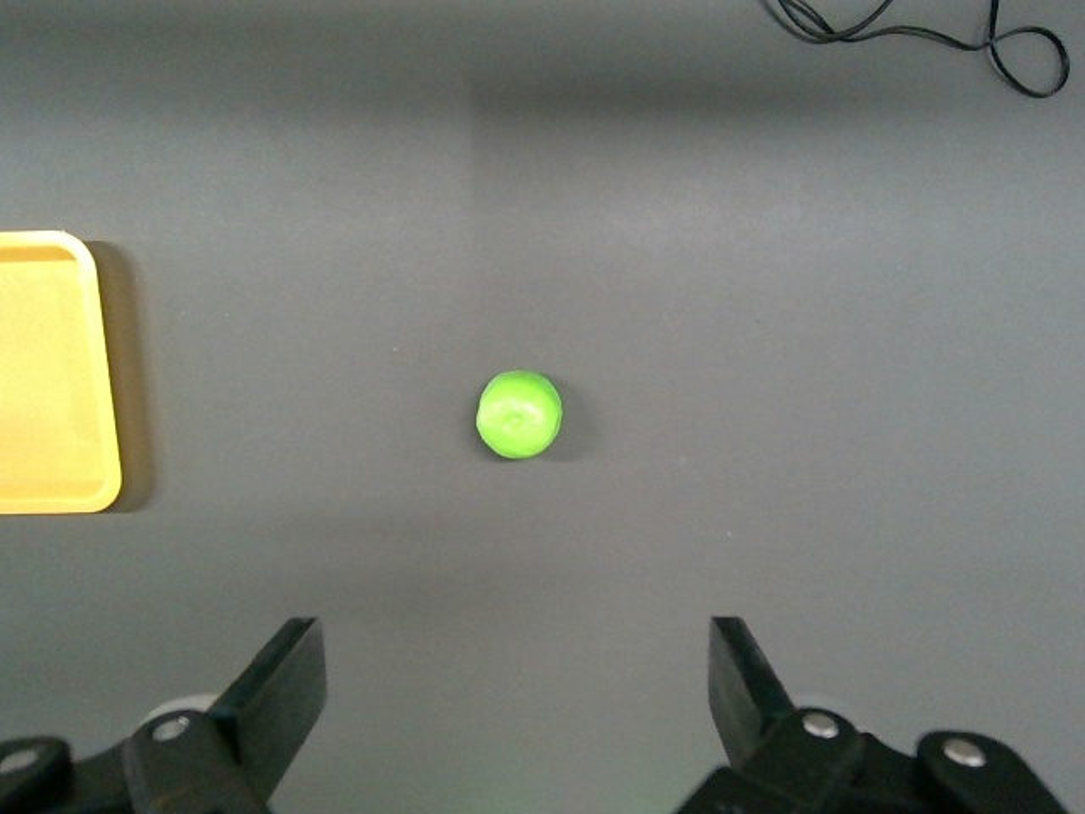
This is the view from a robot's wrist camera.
In reality, the apple near (517, 414) is 7.2cm wide.
From the look of it, the apple near (517, 414) is 55.7cm from the camera.
